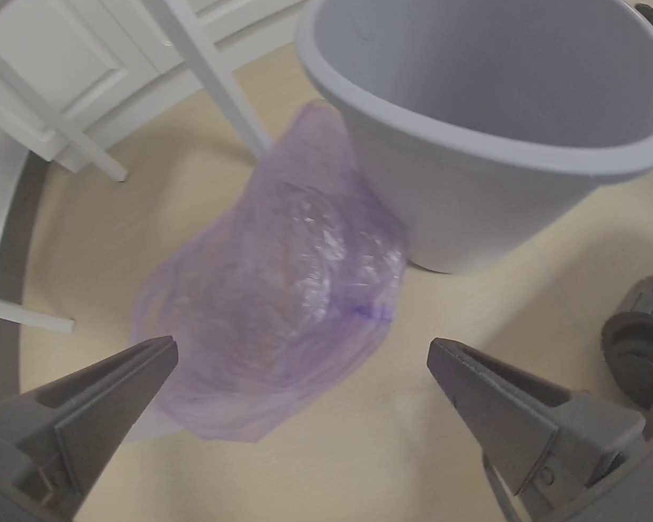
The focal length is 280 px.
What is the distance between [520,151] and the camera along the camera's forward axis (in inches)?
2.83

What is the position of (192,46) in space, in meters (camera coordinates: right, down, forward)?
(-0.122, -0.192, 0.183)

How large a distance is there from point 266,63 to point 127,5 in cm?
30.3

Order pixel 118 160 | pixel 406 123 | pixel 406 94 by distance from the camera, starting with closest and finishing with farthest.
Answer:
pixel 406 123 → pixel 406 94 → pixel 118 160

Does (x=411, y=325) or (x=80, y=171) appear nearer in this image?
(x=411, y=325)

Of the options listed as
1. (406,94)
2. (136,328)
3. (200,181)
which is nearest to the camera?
(406,94)

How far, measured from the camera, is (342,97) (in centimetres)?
9.4

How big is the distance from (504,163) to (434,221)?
0.088m

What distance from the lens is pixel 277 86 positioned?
0.442 metres

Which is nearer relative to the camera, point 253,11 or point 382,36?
point 382,36

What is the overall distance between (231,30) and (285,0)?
126 millimetres

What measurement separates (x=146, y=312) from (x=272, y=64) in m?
0.522

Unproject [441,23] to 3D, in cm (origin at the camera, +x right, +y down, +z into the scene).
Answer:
(11.1, -20.7, 18.1)

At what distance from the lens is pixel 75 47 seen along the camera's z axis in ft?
0.936

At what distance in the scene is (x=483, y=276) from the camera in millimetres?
285

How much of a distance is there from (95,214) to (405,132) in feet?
2.096

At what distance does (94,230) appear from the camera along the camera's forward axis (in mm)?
444

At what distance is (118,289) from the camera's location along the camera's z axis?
1.259 feet

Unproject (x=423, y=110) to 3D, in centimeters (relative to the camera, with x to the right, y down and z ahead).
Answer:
(11.6, -16.9, 27.9)

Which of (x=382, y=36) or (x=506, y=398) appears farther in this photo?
(x=382, y=36)

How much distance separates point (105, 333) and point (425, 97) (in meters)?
0.568

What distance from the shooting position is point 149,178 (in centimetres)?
44.7

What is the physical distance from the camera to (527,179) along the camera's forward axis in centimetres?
7.9
